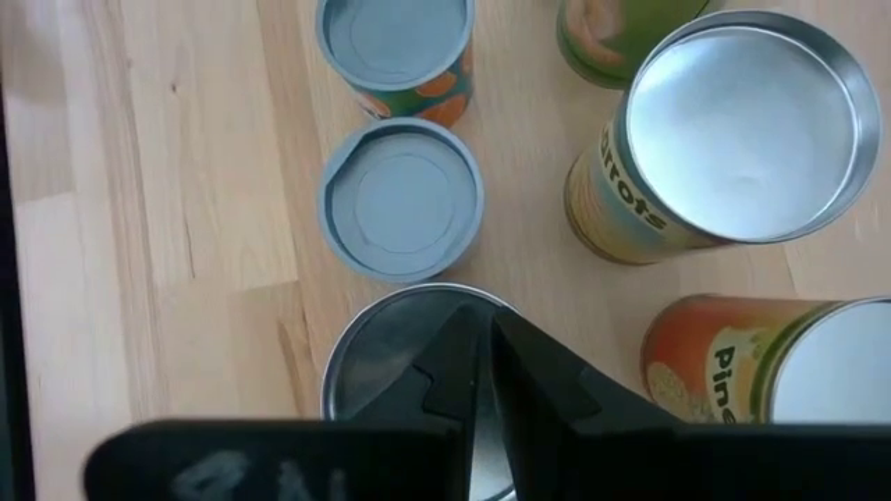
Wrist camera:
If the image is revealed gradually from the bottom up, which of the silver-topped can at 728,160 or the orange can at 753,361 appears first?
the orange can
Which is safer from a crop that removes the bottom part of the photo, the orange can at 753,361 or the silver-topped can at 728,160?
the silver-topped can
